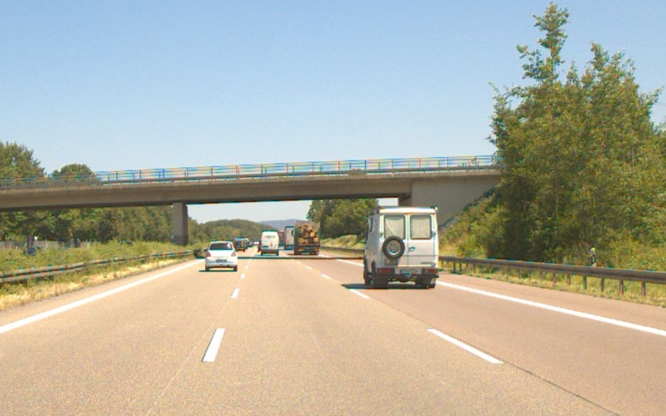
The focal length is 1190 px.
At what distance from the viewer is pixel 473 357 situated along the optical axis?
16.0m

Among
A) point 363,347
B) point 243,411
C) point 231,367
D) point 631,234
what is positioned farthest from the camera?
point 631,234

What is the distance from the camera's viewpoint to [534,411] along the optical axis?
1093 cm

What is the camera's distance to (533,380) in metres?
13.2

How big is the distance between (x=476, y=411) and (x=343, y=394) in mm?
1638

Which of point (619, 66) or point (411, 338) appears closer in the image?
point (411, 338)

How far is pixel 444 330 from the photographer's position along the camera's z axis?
20745 millimetres

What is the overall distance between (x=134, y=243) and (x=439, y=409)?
64352 millimetres

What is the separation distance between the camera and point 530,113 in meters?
57.8

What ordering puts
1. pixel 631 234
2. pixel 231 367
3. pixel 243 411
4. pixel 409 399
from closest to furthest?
pixel 243 411
pixel 409 399
pixel 231 367
pixel 631 234

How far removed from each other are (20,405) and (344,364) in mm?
5023

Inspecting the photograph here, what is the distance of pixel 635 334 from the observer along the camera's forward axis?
2001 centimetres

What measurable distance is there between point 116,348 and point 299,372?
406cm

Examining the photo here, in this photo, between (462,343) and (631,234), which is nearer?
(462,343)

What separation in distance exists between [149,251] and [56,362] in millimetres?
59776

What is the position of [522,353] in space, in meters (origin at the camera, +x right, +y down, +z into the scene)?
(2.60, 1.91, 16.50)

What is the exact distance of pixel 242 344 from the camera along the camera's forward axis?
700 inches

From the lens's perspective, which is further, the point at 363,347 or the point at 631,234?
the point at 631,234

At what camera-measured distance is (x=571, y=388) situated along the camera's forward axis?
12.6 meters

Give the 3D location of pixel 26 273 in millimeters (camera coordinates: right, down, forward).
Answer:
(-9388, 1911, 35958)

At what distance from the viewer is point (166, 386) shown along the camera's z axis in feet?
41.2

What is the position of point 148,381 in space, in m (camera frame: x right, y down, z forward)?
(-2.03, 1.82, 12.98)

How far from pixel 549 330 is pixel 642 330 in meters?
1.76
